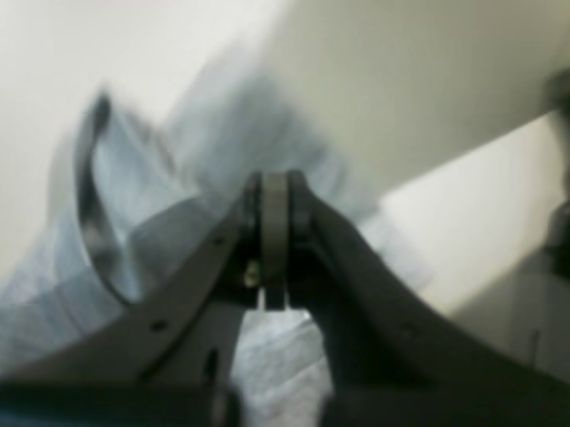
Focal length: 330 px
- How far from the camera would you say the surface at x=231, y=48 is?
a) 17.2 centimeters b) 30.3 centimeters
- a) 17.2 centimeters
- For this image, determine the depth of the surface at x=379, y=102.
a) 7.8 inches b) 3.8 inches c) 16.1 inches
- a) 7.8 inches
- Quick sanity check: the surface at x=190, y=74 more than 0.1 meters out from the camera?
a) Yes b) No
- a) Yes
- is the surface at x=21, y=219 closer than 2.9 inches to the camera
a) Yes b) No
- b) No
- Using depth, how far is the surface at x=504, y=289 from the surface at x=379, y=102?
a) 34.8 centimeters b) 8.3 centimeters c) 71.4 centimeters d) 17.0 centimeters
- d) 17.0 centimeters
